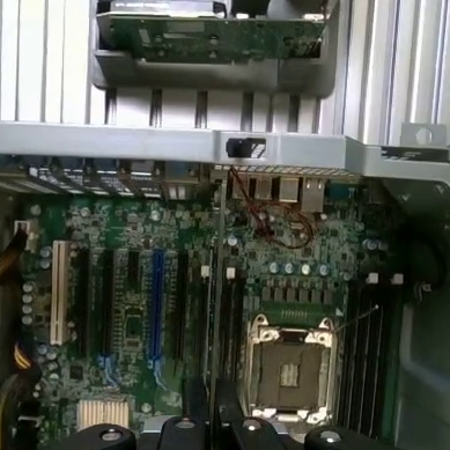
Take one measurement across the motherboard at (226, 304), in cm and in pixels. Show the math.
Real size ≈ 27.5 cm
Edges: (22, 319), (348, 296)
Apparent size = √((348 − 22)² + (319 − 296)²) = 327 px
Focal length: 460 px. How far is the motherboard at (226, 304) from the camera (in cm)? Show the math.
Depth = focal length × real size ÷ apparent size = 460 × 27.5 ÷ 327 = 38.7 cm
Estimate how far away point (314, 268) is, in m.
0.38
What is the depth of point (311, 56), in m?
0.35
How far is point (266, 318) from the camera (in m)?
0.39
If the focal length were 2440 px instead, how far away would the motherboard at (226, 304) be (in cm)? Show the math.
Depth = focal length × real size ÷ apparent size = 2440 × 27.5 ÷ 327 = 205.2 cm
